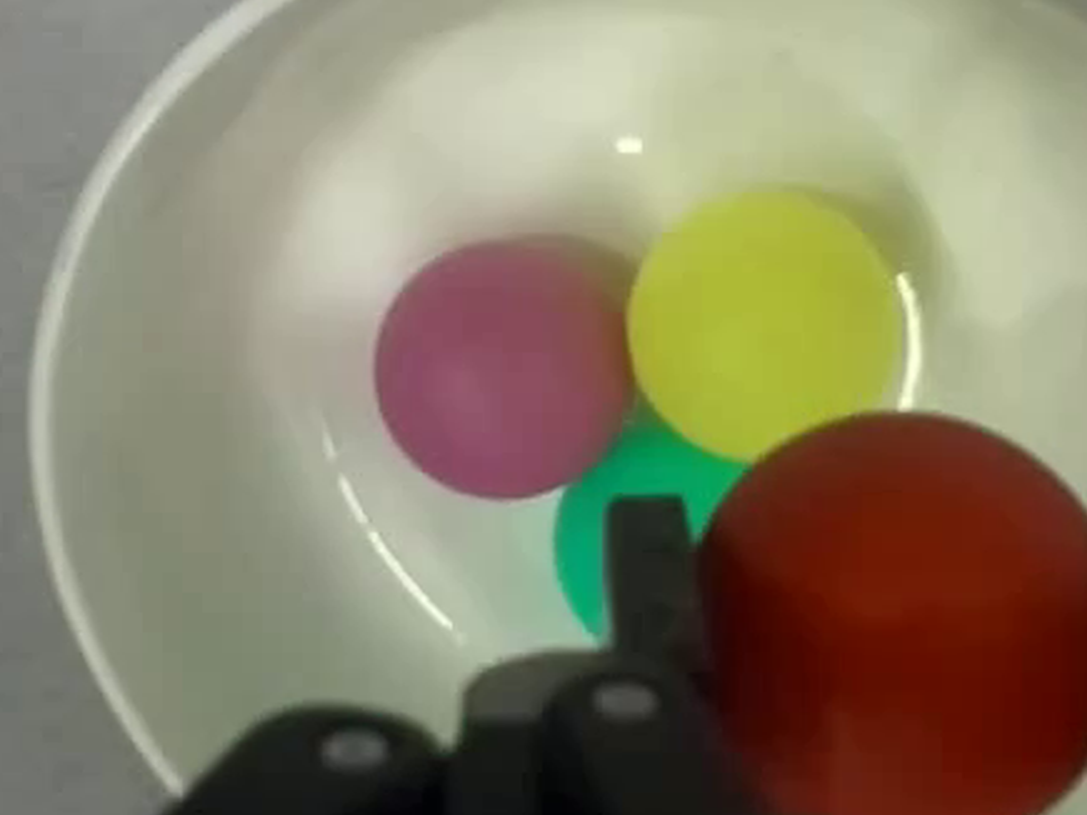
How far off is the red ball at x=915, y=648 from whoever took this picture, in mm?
150
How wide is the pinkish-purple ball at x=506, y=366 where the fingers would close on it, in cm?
3.8
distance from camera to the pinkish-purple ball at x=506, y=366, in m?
0.266
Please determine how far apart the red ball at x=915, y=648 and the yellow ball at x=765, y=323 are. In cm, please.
11.6
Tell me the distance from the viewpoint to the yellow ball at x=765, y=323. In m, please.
0.262
